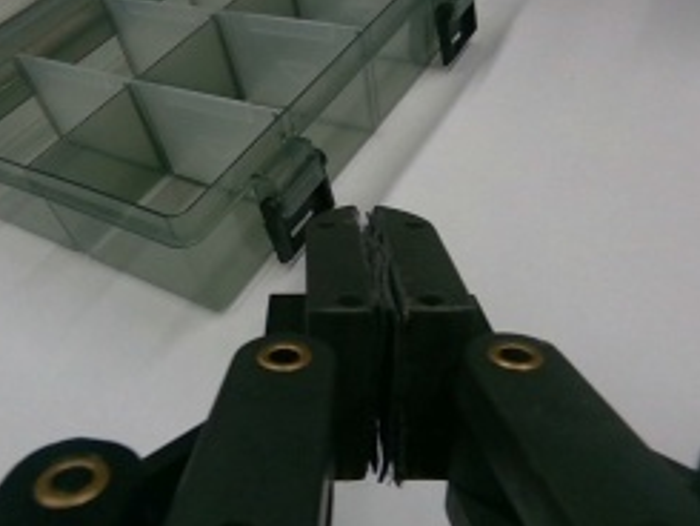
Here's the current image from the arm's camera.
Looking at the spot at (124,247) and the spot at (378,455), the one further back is the spot at (124,247).
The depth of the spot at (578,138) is 22.1 cm.
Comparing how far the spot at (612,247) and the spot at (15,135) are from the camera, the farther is the spot at (15,135).
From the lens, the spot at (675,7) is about 27.2 cm away.
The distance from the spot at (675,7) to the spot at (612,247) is 14.8 cm.
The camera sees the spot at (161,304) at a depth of 19.4 cm.
